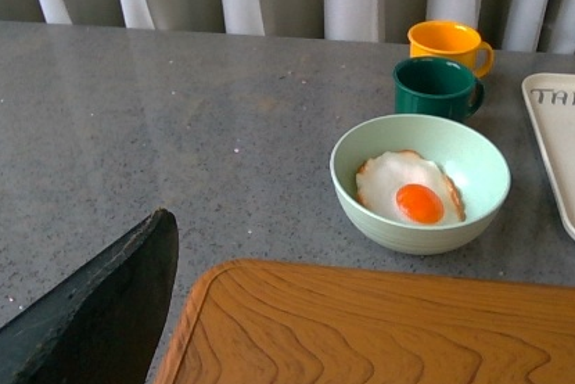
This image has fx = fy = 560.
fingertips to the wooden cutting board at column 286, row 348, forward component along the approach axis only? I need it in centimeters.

13.1 cm

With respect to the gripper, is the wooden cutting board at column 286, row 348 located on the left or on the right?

left

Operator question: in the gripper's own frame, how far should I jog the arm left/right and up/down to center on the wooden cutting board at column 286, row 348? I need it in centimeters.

left by 4.3 cm, down by 20.9 cm

